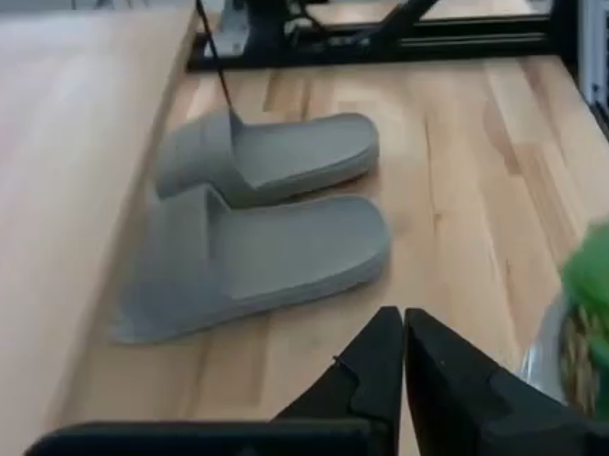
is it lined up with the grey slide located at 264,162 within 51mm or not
No
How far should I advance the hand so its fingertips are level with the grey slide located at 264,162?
326mm
